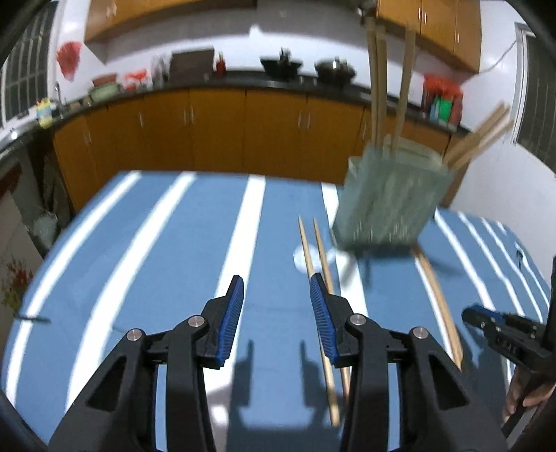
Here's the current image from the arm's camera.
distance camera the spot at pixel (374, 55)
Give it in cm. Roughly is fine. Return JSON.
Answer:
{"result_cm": 10}
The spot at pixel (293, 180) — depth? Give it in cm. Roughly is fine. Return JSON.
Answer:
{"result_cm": 153}
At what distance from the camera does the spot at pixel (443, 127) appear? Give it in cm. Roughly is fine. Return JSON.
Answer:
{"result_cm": 113}
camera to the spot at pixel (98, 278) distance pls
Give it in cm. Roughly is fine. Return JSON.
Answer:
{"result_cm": 19}
